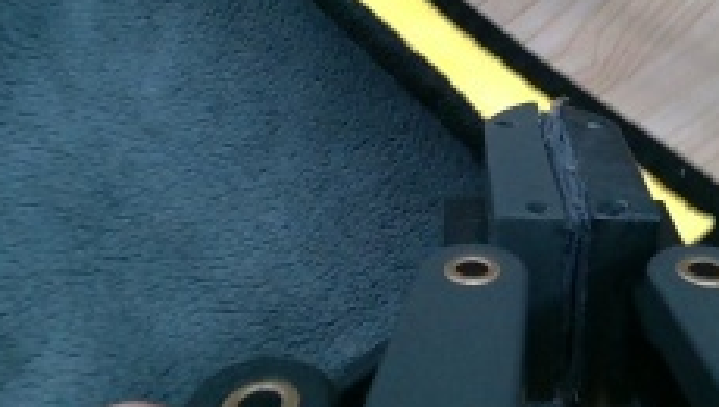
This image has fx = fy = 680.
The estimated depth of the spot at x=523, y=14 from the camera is 20.1 centimetres.
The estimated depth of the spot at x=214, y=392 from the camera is 6.5 centimetres.
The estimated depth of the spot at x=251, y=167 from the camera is 17.0 centimetres.
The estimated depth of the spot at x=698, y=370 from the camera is 5.9 centimetres.
